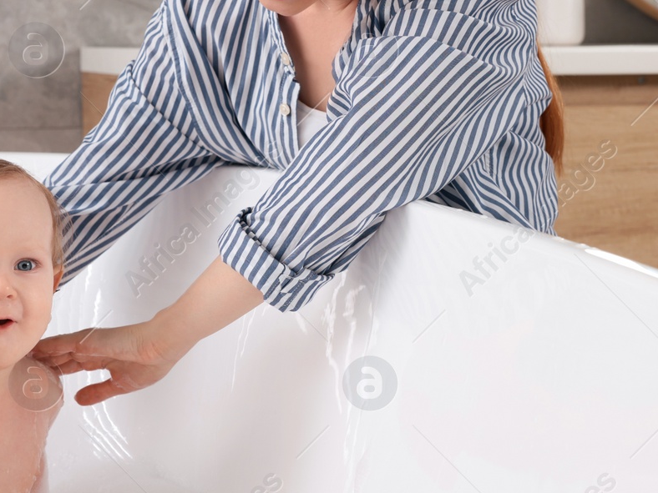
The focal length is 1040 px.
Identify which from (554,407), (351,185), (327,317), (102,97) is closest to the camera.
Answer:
(554,407)

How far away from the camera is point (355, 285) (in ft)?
3.26

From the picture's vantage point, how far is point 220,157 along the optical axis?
3.82ft

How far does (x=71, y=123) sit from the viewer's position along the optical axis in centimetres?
192

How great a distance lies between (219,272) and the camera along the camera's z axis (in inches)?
36.5

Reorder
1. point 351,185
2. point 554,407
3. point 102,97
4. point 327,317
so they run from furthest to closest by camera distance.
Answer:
point 102,97
point 327,317
point 351,185
point 554,407

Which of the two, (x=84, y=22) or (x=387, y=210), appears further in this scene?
(x=84, y=22)

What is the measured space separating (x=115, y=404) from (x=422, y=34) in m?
0.61

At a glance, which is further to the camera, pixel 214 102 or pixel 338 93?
pixel 214 102

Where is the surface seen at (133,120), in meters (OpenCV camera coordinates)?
(-0.21, -0.14, 1.12)

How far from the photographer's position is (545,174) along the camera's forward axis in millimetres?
1105

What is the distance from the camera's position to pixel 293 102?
1.04 m

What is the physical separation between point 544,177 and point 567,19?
878mm

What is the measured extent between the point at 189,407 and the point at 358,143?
0.46 metres

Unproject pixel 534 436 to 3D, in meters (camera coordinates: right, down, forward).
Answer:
(0.14, 0.13, 0.74)

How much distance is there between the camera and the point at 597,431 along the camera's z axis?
0.68 metres

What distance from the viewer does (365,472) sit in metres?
0.95

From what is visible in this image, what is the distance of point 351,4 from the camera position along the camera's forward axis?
1.03 m

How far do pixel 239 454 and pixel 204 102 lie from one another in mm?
377

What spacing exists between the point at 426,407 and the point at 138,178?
43cm

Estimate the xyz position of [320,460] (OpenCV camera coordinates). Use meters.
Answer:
(-0.01, 0.20, 1.01)

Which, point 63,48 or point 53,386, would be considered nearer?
point 53,386

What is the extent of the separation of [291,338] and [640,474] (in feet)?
1.61
